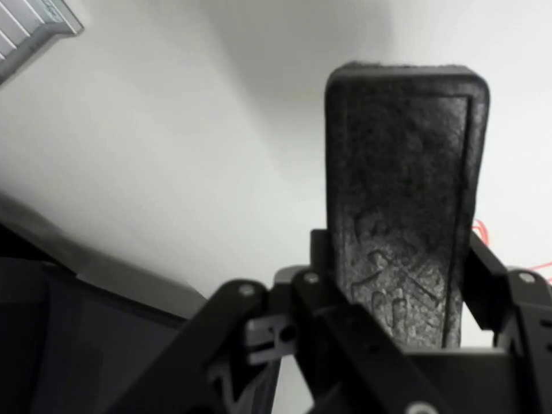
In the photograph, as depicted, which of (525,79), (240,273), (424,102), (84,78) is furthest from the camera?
(240,273)

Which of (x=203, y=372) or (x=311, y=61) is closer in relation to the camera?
(x=203, y=372)

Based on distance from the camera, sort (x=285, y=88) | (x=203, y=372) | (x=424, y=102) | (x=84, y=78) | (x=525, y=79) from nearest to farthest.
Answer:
1. (x=203, y=372)
2. (x=424, y=102)
3. (x=525, y=79)
4. (x=285, y=88)
5. (x=84, y=78)

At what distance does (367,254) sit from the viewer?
0.148 metres

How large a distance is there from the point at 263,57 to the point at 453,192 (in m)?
0.190

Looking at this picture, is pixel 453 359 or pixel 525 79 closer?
pixel 453 359

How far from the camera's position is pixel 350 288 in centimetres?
15.5

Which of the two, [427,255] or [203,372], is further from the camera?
[427,255]

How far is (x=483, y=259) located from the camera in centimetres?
13.2

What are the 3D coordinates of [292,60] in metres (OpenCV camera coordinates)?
(0.011, -0.095, 0.273)

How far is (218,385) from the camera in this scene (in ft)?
0.309

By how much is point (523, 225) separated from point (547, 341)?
245 millimetres

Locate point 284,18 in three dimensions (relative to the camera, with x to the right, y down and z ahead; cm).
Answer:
(0.5, -11.1, 25.0)

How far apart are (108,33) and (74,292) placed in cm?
76.0

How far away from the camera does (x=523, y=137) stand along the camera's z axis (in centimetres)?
23.5

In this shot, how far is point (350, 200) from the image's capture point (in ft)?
0.466

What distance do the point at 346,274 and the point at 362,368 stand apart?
0.074 metres

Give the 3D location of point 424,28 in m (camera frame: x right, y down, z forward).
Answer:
(0.077, -0.092, 0.212)

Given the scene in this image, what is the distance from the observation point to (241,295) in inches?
4.50

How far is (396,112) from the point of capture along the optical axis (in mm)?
128

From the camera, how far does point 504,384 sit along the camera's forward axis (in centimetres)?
8.2

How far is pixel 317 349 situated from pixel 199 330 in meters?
0.029

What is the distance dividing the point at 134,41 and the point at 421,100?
279mm
